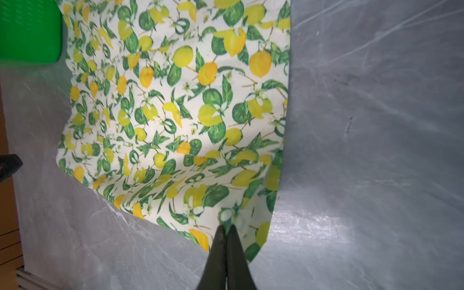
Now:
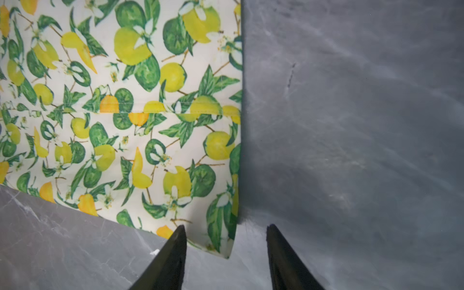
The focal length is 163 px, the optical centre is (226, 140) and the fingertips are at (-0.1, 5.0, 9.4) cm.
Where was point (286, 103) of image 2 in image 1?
[345, 144]
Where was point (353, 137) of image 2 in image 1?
[403, 172]
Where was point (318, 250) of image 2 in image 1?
[377, 264]
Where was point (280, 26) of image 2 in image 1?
[340, 91]
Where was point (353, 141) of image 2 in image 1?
[403, 175]
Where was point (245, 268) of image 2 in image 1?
[309, 275]
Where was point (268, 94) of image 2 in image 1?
[329, 137]
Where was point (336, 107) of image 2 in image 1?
[388, 150]
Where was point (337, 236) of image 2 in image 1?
[394, 253]
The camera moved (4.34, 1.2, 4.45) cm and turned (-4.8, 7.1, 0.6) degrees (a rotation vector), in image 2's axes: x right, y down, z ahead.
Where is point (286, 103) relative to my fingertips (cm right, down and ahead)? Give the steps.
Match in image 1: (345, 144)
Lens distortion: small
Corrected for the turn = (345, 144) rotated by (4.8, -7.1, -0.6) degrees = (317, 129)
Parallax in x = 317 − 286 = 31 px
Pixels from centre = 317 − 226 = 91 px
Depth = (focal length × move right − pixels from centre × move ahead) / parallax = (163 × 4.34 − 91 × 4.45) / 31 = (707.42 − 404.95) / 31 = 302.47 / 31 = 9.8 cm
Right of the camera = (x − centre x) × depth / focal length = (286 − 226) × 9.8 / 163 = 3.6 cm
Down from the camera = (y − centre y) × depth / focal length = (103 − 140) × 9.8 / 163 = -2.2 cm
From the fingertips = (right, down, depth) − fingertips = (3.6, -2.2, 9.8) − (-0.1, 5.0, 9.4) = (3.7, -7.2, 0.4) cm
Would closing now pinch that exact spot? no
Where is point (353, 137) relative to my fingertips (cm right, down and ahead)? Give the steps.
Match in image 1: (403, 172)
Lens distortion: small, but non-square pixels can throw off triangulation
Depth ≈ 9.1 cm
Right of the camera = (x − centre x) × depth / focal length = (353 − 226) × 9.1 / 163 = 7.1 cm
Down from the camera = (y − centre y) × depth / focal length = (137 − 140) × 9.1 / 163 = -0.2 cm
From the fingertips = (right, down, depth) − fingertips = (7.1, -0.2, 9.1) − (-0.1, 5.0, 9.4) = (7.2, -5.2, -0.3) cm
Would closing now pinch that exact spot? no
